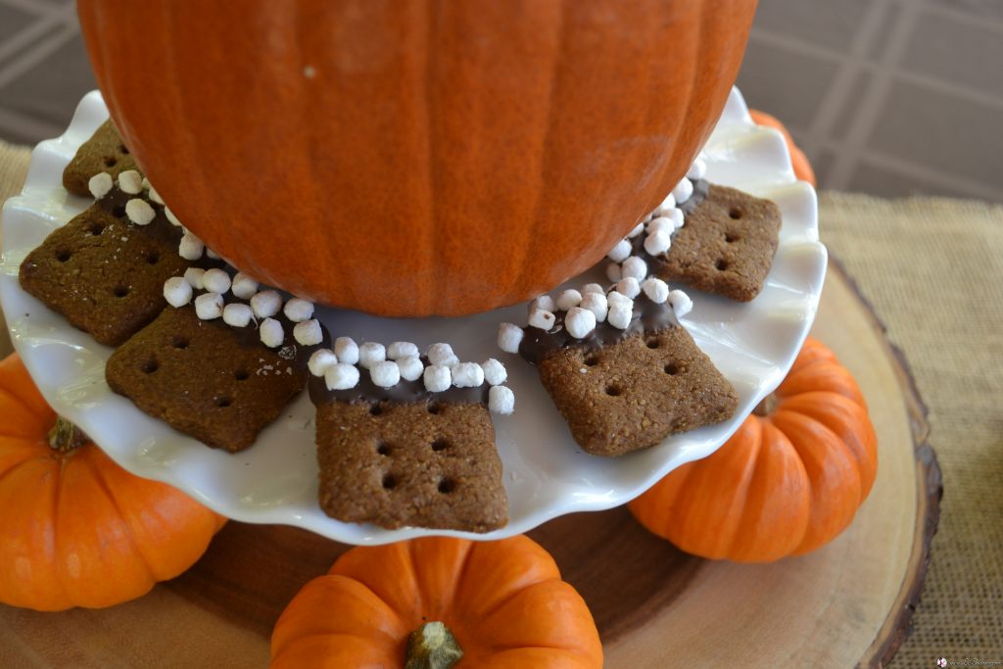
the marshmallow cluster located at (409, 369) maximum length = 2 inches
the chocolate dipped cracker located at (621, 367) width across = 2 inches
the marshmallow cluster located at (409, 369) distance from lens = 16 inches
